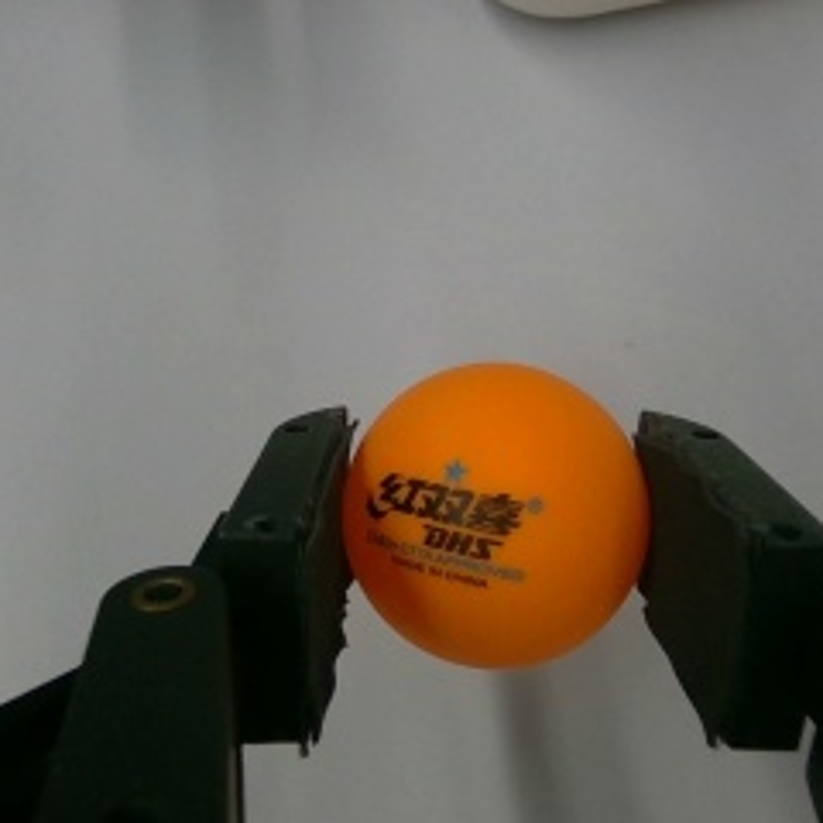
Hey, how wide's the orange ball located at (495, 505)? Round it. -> about 3 cm
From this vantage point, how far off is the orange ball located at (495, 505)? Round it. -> about 7 cm
